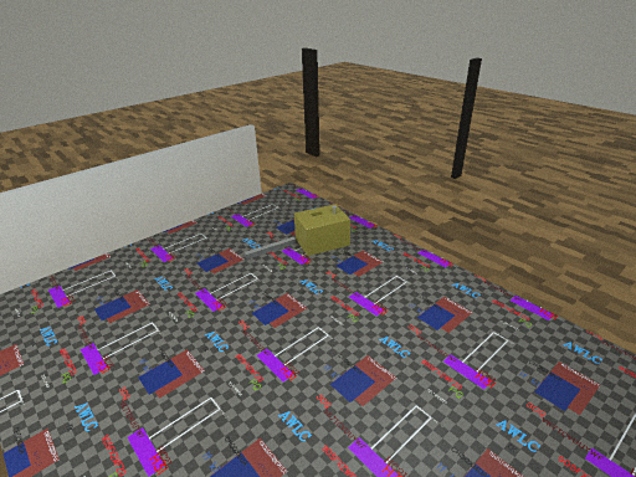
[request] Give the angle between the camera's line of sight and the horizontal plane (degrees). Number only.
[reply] 33
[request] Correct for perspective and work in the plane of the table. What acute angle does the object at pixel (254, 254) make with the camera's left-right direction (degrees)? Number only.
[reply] 29
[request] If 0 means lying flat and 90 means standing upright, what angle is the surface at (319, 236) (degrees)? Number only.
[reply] 90
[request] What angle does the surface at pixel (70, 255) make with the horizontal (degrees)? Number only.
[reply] 90
